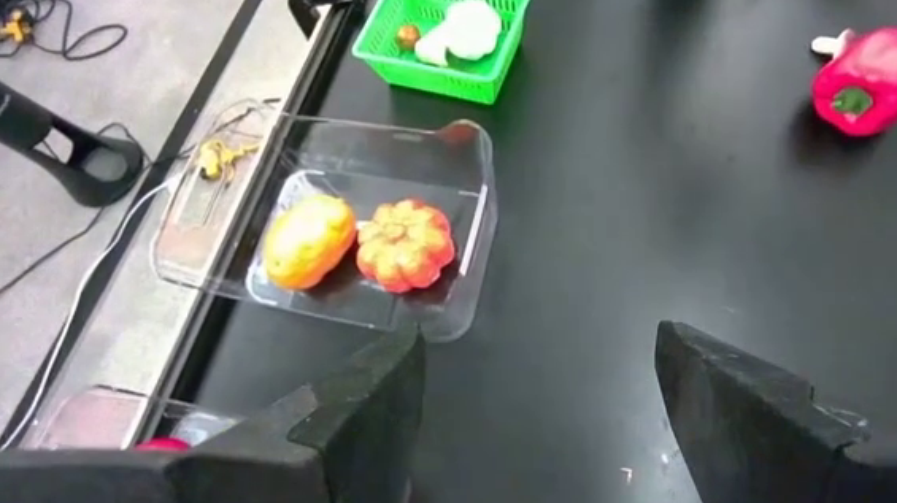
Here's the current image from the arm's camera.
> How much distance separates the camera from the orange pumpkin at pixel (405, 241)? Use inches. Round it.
About 17 inches
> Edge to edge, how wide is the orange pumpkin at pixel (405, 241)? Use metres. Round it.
About 0.08 metres
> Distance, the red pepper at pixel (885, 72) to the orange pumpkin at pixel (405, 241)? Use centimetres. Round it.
About 40 centimetres
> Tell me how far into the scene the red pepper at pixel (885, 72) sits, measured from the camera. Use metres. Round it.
About 0.40 metres
